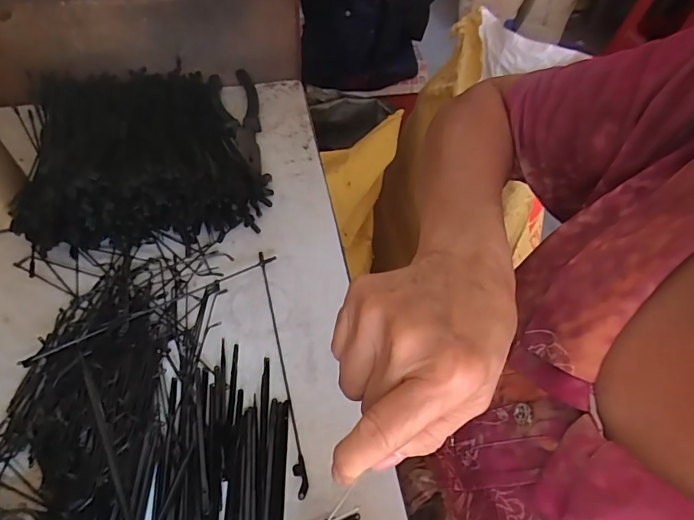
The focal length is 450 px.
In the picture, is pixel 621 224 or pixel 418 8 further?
pixel 418 8

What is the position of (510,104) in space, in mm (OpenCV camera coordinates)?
(117, -111, 328)

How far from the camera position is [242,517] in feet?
0.957

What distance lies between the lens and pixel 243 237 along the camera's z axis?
0.427m

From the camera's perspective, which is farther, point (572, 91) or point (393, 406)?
point (572, 91)

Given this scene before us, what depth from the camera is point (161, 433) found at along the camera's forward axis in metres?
0.316

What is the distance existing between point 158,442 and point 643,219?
1.072ft

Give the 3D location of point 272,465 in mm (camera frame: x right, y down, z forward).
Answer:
(-52, 142, 312)

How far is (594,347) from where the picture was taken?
0.226m

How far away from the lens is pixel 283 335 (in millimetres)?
371

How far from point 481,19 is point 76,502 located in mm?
908

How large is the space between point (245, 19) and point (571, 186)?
0.392 metres

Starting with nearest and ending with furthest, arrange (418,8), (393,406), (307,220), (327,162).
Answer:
1. (393,406)
2. (307,220)
3. (327,162)
4. (418,8)

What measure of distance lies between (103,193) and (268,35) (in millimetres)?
272

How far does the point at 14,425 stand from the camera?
0.317 meters

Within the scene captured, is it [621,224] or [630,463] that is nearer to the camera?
[630,463]

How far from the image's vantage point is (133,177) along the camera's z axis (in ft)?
1.330

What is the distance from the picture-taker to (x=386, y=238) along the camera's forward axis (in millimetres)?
993

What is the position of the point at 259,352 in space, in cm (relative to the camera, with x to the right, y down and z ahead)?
(-7.0, 7.4, 36.0)

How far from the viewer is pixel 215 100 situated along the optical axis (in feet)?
1.721

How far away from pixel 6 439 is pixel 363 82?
100.5 cm

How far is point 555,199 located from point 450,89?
0.513 m

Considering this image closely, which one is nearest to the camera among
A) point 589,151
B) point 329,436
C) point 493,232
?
point 493,232
